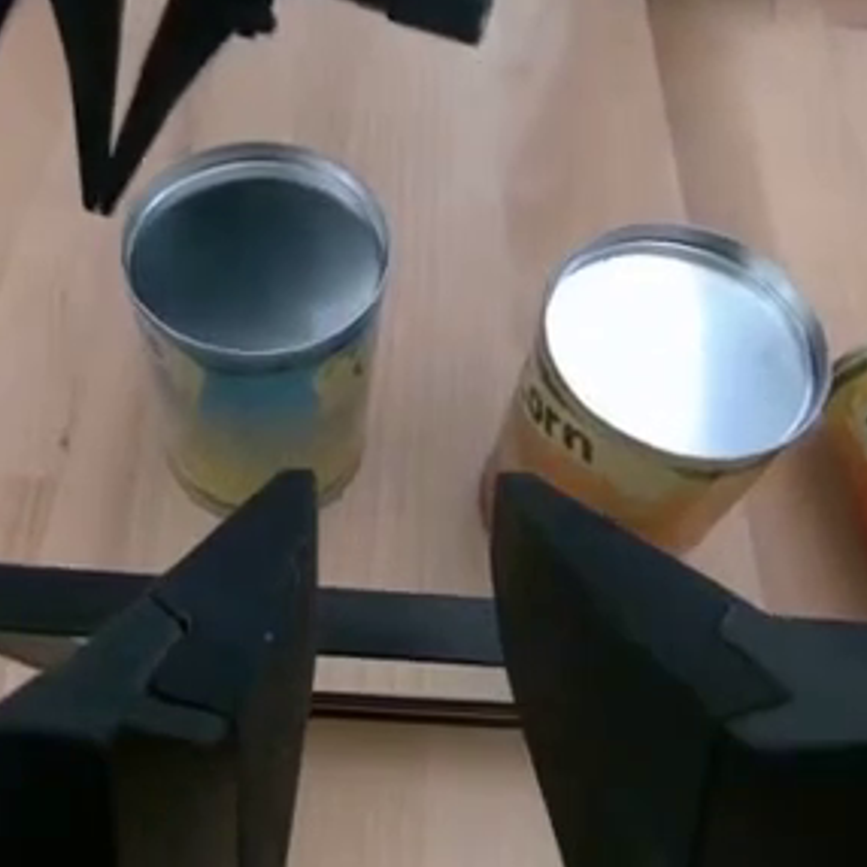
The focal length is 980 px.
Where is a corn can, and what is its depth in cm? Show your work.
Pixel: (680, 359)
Edge pixels: (532, 351), (792, 441)
Apparent size = sqrt((792 - 532)^2 + (441 - 351)^2) = 275 px
True size ≈ 6.1 cm
Distance = focal length * true size / apparent size = 980 * 6.1 / 275 = 21.7 cm
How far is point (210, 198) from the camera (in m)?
0.25
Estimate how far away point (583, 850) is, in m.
0.08
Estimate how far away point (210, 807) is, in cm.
5.6
